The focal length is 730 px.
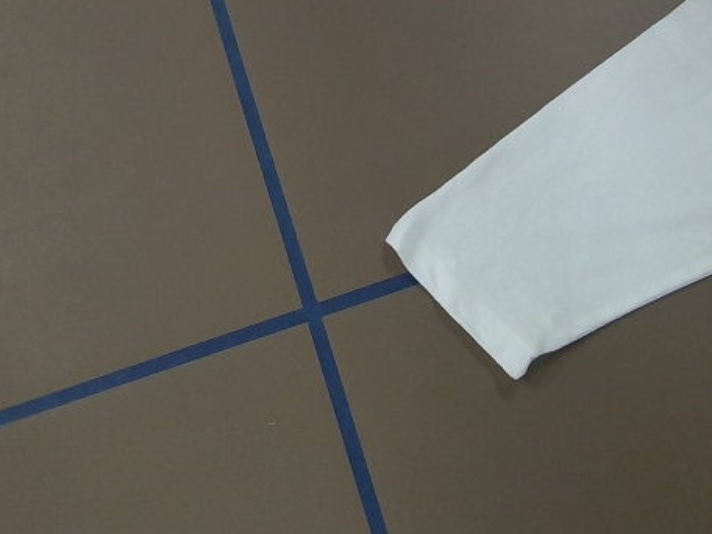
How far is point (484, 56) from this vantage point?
50.1 centimetres

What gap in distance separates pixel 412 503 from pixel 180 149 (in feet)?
0.943

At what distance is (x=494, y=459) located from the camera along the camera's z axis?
455mm

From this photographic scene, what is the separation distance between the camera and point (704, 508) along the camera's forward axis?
435 millimetres

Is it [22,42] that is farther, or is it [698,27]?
[22,42]

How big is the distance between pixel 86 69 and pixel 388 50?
0.224m

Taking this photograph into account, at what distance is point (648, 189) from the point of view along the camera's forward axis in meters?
0.471

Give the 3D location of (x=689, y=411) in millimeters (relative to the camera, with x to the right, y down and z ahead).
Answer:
(206, 89, 445)

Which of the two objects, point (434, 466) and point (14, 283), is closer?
point (434, 466)

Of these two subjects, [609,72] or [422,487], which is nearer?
[422,487]

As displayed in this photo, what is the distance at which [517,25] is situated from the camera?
50.2 cm

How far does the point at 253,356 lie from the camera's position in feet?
1.591

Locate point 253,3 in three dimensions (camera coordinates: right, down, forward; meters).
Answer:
(-0.075, -0.194, 0.531)

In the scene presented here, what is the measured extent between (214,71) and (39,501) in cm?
31.6

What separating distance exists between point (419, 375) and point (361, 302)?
0.061m

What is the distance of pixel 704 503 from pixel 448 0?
0.371m

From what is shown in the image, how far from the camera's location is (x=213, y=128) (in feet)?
1.697

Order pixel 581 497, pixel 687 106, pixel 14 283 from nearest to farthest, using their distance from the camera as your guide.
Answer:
pixel 581 497
pixel 687 106
pixel 14 283

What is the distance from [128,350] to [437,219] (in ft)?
0.741

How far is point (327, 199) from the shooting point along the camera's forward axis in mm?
498

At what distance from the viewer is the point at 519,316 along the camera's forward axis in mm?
466

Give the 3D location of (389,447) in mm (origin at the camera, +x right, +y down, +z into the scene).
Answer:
(21, 114, 464)

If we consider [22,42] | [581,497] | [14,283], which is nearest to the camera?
[581,497]
